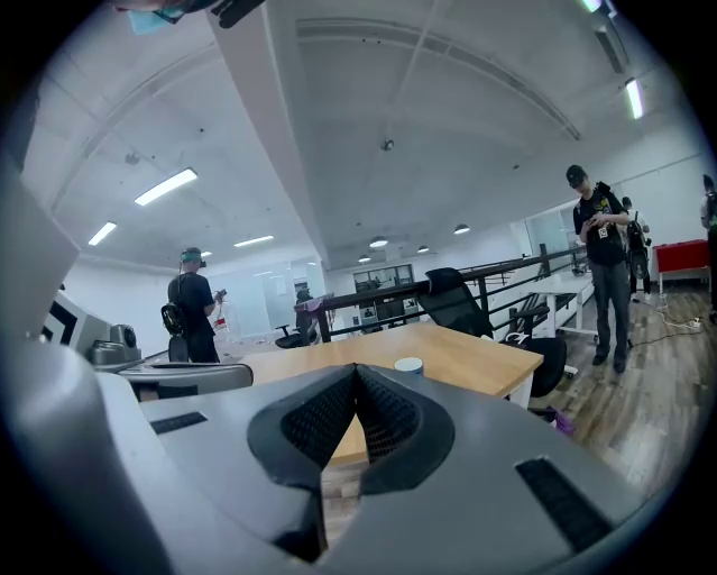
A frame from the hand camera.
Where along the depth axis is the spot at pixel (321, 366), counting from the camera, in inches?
About 27.0 in
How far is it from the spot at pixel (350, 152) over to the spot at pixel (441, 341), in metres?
About 3.060 m
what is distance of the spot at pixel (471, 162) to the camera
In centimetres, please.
About 265.8 cm
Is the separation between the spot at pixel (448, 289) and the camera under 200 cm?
Yes
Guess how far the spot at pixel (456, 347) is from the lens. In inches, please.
About 24.1 in
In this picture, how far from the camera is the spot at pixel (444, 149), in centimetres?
About 239.4 cm
